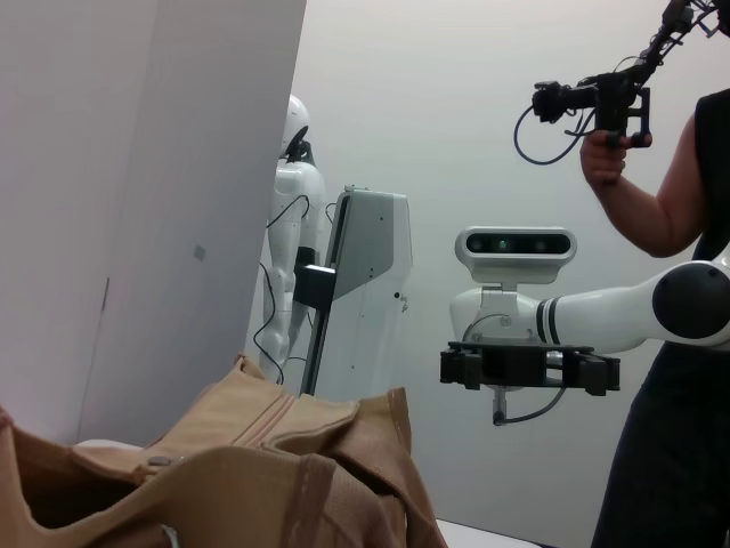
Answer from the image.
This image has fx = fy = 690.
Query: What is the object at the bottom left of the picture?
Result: It is a tan fabric bag.
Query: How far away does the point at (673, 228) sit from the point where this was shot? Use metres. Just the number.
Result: 1.28
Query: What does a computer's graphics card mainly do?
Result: It processes and produces the images shown on the screen.
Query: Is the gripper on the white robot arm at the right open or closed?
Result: Open
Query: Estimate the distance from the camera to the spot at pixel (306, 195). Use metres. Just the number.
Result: 2.17
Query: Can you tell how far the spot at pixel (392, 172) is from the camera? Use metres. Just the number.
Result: 2.74
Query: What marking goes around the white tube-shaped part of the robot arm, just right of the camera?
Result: Black stripes
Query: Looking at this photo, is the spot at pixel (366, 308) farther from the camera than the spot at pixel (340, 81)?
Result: No
